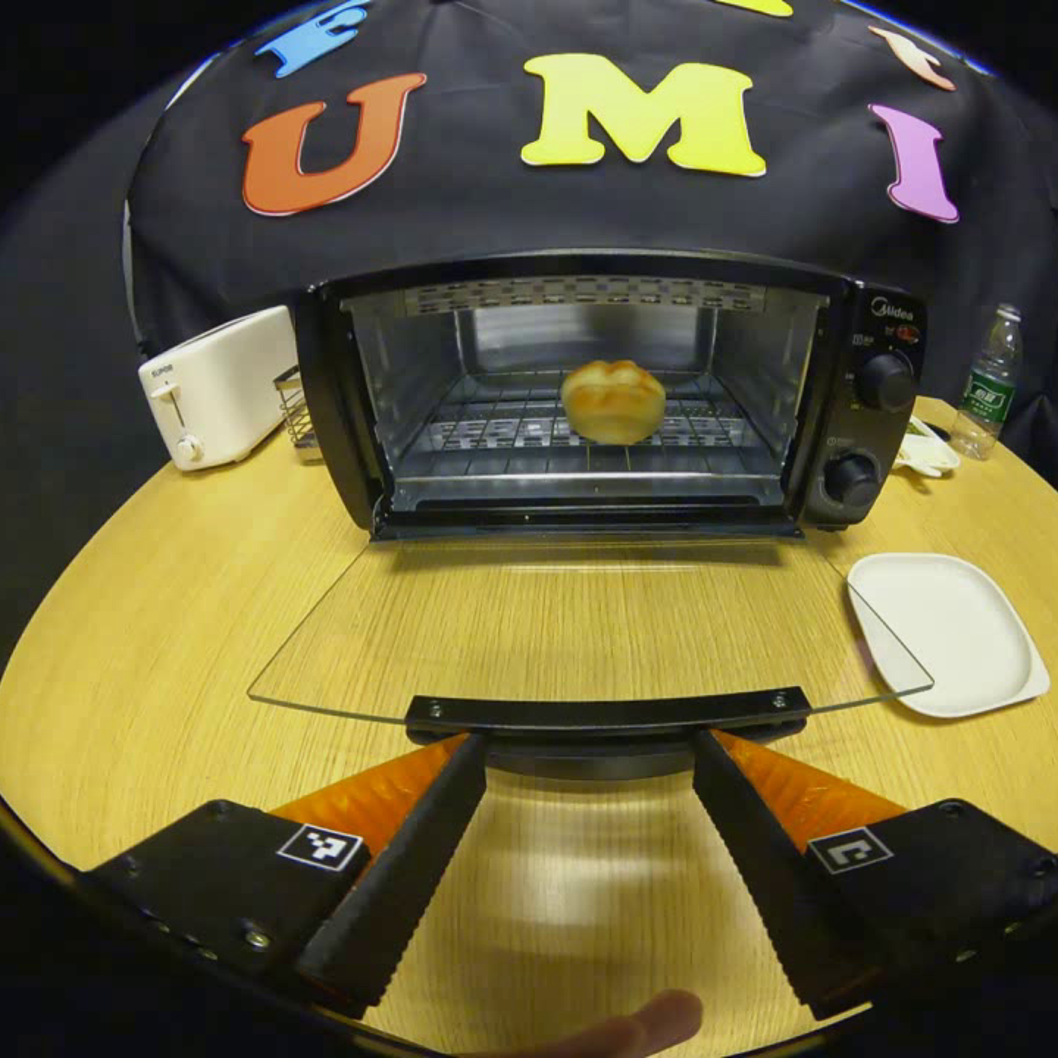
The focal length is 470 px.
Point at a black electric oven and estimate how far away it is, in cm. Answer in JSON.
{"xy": [778, 347], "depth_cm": 24.4}
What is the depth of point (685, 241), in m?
0.484
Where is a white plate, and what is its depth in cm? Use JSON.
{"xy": [935, 612], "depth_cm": 23.3}
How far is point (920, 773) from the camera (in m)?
0.155
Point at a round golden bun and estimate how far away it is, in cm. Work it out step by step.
Position in the image: (609, 391)
Endpoints: (562, 402), (663, 402)
Size in the image = 663 - 562 = 101 px
Actual size ≈ 6.2 cm
Depth = focal length * actual size / size in the image = 470 * 6.2 / 101 = 28.9 cm
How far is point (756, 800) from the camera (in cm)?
9.4
